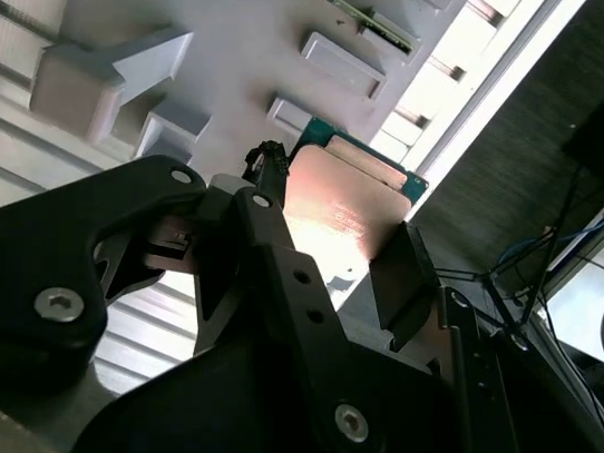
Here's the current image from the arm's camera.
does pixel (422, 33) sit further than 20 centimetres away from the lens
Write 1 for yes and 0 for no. 1
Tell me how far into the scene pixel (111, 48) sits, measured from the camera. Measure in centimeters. About 19.7 centimetres.
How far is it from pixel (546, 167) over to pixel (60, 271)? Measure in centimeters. About 135.7 centimetres apart.
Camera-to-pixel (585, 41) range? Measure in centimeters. Roughly 104.5 centimetres from the viewpoint.
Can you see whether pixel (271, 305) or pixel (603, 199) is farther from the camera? Probably pixel (603, 199).
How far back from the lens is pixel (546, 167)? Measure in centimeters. Roughly 121.0 centimetres from the viewpoint.
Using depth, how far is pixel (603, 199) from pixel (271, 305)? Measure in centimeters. Around 143.7 centimetres.
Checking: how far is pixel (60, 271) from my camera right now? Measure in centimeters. It's 7.0 centimetres away.
